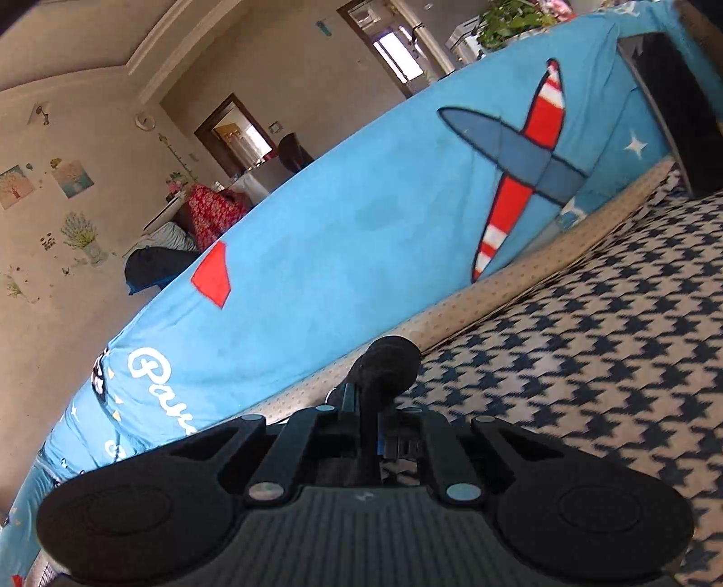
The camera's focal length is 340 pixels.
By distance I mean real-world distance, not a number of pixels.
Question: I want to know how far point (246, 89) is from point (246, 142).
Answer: about 0.79 m

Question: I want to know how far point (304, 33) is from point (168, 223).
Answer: about 3.12 m

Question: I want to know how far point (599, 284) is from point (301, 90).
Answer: about 4.32 m

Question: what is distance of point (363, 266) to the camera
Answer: about 0.29 m

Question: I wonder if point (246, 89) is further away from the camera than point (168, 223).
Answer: yes

